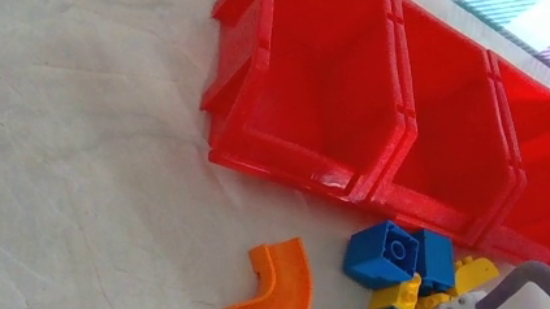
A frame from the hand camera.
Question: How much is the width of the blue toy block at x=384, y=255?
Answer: 49 millimetres

